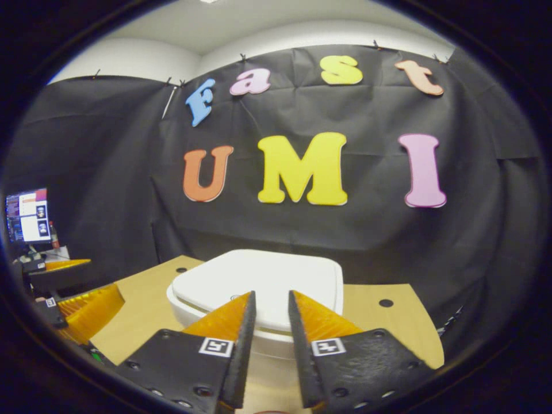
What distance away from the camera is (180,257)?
88.1 centimetres

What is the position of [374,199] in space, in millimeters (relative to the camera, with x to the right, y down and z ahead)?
(337, -30, 560)

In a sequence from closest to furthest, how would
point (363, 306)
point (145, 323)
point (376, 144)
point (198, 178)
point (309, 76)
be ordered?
1. point (145, 323)
2. point (363, 306)
3. point (376, 144)
4. point (309, 76)
5. point (198, 178)

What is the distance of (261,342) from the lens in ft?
0.368

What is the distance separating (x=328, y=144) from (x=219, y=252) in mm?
719

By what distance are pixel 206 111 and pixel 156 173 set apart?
20.83 inches

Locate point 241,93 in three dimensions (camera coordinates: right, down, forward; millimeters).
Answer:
(-173, -658, 749)

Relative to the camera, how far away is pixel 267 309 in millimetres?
139

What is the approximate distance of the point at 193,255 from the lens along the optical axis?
35.15 inches

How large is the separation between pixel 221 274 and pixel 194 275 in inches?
1.37

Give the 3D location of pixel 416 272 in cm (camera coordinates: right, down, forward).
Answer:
(54.8, 28.1, 51.0)

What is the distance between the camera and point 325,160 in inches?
24.82

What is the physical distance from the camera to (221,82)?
2.635 feet

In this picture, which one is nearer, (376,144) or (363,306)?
(363,306)

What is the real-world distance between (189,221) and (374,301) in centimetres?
93.5

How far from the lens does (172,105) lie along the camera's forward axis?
0.935m

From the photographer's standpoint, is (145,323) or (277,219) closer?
(145,323)

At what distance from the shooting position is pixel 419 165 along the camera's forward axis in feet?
1.538

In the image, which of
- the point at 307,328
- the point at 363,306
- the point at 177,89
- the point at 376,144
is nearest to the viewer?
the point at 307,328

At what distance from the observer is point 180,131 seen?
2.983 feet

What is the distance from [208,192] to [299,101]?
62.6 cm

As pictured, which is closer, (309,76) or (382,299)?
(382,299)

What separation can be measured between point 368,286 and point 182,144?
1.234 metres
